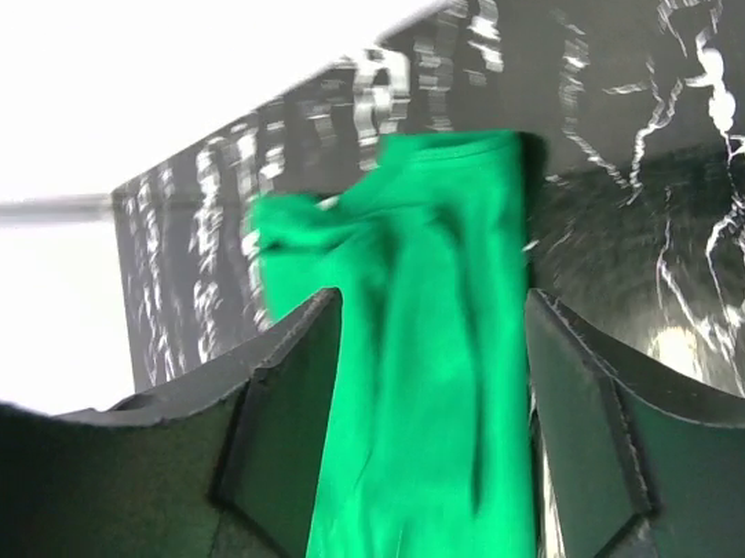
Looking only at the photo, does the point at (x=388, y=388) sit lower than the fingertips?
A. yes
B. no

A

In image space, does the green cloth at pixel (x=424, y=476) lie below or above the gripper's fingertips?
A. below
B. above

A

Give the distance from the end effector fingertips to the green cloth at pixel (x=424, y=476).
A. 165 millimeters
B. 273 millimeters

A

